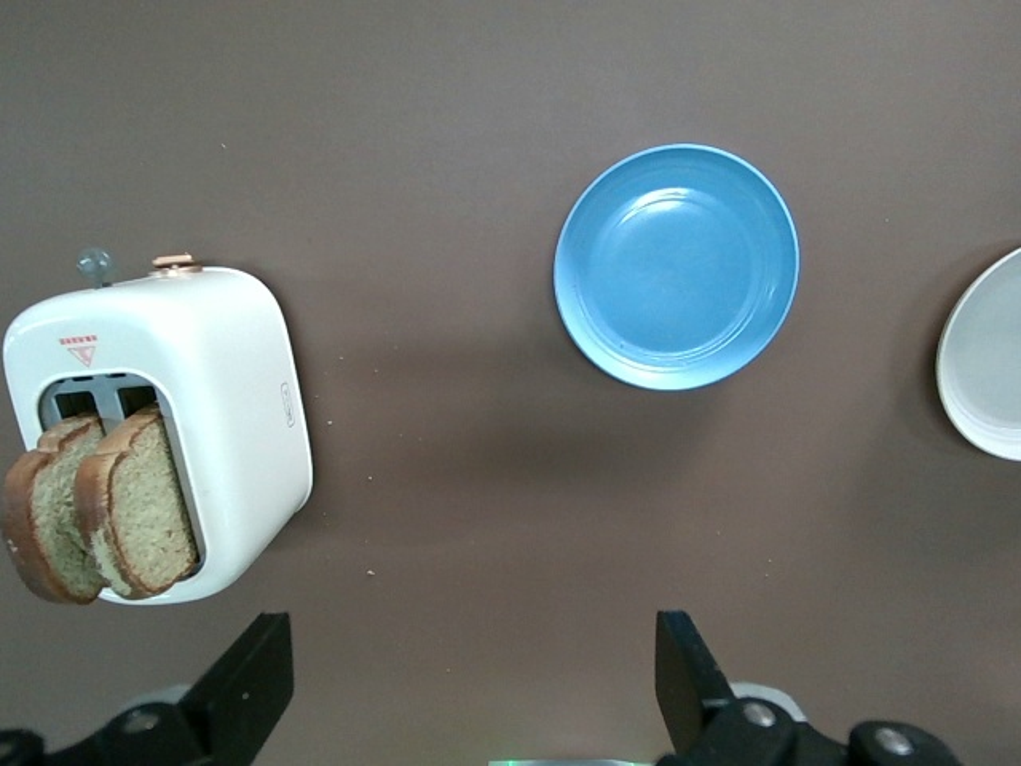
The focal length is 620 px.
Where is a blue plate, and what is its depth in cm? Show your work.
Position in the image: (675, 267)
Edges: (554, 267), (798, 267)
Span in the image = 798 - 554 = 244 px
Real span: about 19.8 cm
Distance from the camera = focal length * real span / span in the image = 620 * 19.8 / 244 = 50.3 cm
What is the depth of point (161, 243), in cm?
52.6
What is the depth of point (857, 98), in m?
0.487
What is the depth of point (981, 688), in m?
0.635
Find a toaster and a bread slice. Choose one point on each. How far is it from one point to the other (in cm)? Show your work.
Toaster: at (189, 339), depth: about 39.6 cm
Bread slice: at (55, 565), depth: about 36.4 cm
Difference across the image: about 15.1 cm
Depth difference = 39.6 - 36.4 = 3.2 cm
Total distance = sqrt(difference across the image^2 + depth difference^2) = sqrt(15.1^2 + 3.2^2) = 15.4 cm
